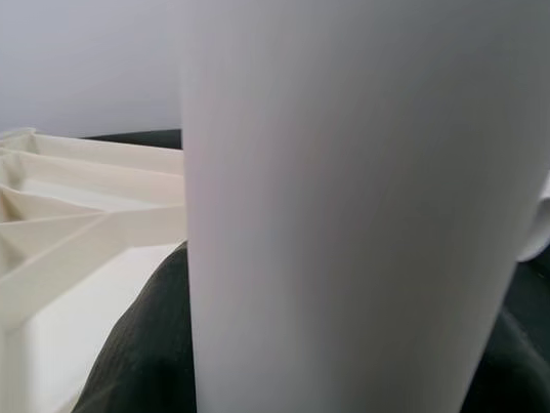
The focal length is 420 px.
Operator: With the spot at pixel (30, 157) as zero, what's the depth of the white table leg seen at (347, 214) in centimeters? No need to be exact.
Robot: -39
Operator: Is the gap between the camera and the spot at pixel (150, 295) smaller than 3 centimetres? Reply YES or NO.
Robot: NO
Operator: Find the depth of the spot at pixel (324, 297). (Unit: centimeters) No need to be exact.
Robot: 5
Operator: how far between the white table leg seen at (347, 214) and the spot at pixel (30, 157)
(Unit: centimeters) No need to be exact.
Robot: 47
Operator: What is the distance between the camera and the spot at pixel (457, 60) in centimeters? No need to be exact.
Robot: 4
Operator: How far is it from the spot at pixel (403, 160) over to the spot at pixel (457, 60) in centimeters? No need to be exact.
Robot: 1
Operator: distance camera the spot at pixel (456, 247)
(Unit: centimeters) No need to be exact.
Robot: 5
